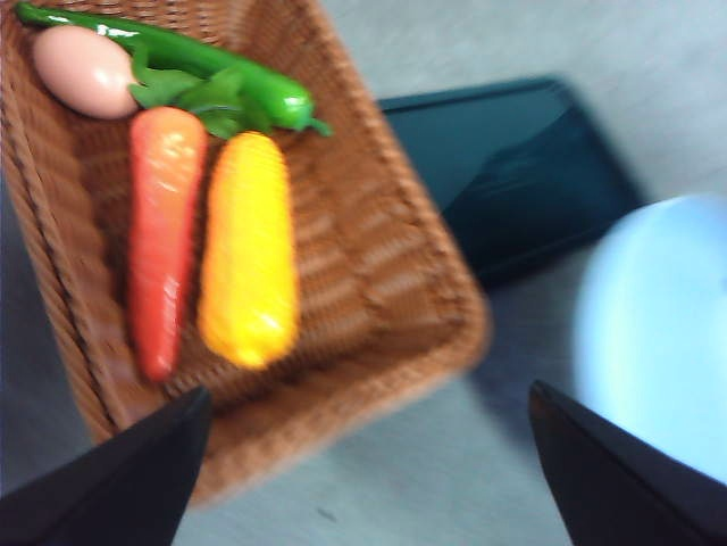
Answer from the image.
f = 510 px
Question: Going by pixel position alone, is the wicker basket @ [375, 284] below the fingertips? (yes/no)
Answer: No.

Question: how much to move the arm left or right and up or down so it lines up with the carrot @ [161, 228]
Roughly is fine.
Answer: Go 11 cm to the left and 0 cm up.

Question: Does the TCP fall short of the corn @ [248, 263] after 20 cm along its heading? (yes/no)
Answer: No.

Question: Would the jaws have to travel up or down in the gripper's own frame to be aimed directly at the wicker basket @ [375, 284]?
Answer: In the gripper's own frame, the vertical direction toward the wicker basket @ [375, 284] is down.

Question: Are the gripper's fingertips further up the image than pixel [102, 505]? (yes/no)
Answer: Yes.

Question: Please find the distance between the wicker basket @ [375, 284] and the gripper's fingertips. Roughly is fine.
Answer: That's about 20 cm.

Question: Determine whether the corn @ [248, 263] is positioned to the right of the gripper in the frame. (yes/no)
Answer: No.

